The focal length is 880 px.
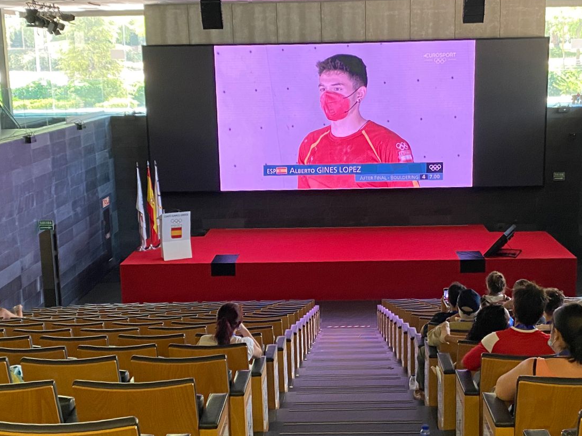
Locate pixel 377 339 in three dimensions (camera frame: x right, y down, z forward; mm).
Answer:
(1203, 1685, 12078)

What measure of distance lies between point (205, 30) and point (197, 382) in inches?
548

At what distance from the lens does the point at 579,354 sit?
3736mm

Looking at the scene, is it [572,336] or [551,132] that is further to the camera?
[551,132]

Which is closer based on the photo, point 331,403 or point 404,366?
point 331,403

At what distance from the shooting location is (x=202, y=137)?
60.7 ft

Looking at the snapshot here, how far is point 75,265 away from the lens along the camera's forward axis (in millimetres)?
17131

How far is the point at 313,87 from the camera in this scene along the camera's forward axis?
18072mm

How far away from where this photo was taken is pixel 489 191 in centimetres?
1858

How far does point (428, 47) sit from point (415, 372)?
1146cm

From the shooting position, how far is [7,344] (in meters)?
5.84

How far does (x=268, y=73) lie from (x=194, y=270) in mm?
4807

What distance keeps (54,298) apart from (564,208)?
35.0 ft

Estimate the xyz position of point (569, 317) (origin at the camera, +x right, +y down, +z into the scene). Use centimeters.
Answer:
(121, 43, 376)

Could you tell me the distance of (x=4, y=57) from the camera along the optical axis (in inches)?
765

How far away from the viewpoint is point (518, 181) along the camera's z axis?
1818cm

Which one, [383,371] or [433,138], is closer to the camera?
[383,371]

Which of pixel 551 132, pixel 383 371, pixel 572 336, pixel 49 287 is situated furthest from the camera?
pixel 551 132

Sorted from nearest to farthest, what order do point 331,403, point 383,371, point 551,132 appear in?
point 331,403 < point 383,371 < point 551,132

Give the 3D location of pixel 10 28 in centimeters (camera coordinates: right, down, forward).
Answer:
(-635, -429, 2055)

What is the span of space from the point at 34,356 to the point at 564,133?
1575 cm

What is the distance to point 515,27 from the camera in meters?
18.1

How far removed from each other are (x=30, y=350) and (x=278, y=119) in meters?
13.1
